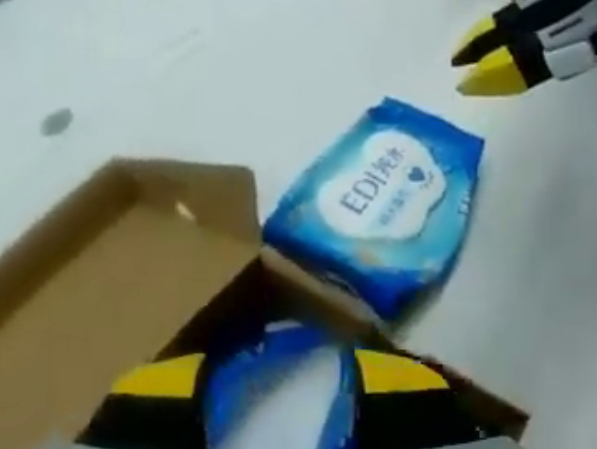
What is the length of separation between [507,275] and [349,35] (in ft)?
1.11

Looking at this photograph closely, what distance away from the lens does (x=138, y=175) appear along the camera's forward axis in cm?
25.6

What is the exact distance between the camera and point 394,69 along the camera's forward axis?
40.5 centimetres

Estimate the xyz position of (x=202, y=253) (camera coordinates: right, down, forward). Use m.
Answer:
(-0.051, 0.016, 0.204)

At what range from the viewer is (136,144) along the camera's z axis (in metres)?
0.34

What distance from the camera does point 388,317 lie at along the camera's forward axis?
255 millimetres

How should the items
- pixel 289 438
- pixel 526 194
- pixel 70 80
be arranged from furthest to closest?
pixel 70 80, pixel 526 194, pixel 289 438

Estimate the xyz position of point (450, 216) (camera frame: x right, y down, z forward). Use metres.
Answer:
(0.108, -0.004, 0.261)

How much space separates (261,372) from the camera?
187 mm

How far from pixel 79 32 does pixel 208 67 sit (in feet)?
0.85

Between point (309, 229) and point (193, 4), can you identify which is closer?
point (309, 229)

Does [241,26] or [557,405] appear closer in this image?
[557,405]

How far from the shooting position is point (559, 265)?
10.74 inches

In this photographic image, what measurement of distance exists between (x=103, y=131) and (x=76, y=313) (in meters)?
0.20

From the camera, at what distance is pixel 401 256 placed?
243 millimetres

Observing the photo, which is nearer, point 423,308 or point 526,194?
point 423,308

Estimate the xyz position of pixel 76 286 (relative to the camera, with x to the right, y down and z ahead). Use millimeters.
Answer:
(-155, 47, 239)

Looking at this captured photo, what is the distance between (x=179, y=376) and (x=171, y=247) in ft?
0.48

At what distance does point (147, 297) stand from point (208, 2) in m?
0.46

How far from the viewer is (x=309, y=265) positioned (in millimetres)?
247

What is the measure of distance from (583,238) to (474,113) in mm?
172

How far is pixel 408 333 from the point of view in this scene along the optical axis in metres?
0.25

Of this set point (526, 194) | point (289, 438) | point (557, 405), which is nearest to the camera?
point (289, 438)
